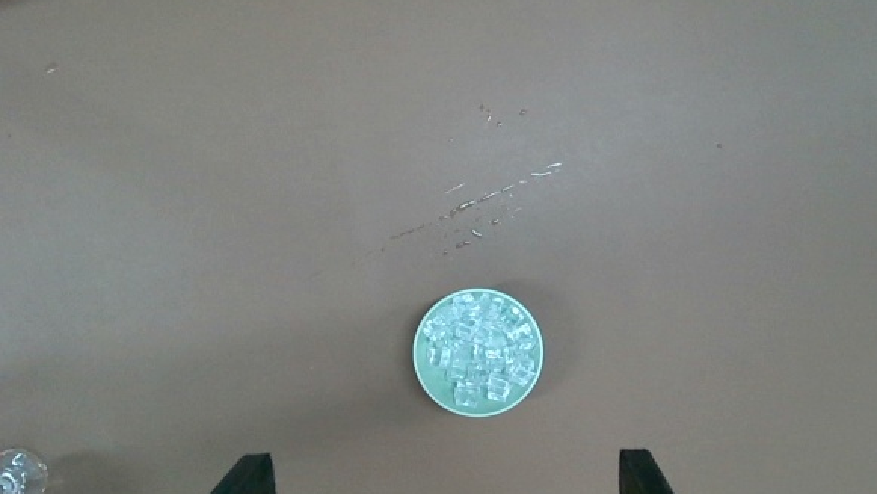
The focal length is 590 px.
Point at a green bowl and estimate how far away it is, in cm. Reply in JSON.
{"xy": [433, 381], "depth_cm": 61.6}
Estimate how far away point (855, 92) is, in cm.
64.9
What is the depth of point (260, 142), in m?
0.64
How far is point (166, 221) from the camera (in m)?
0.64
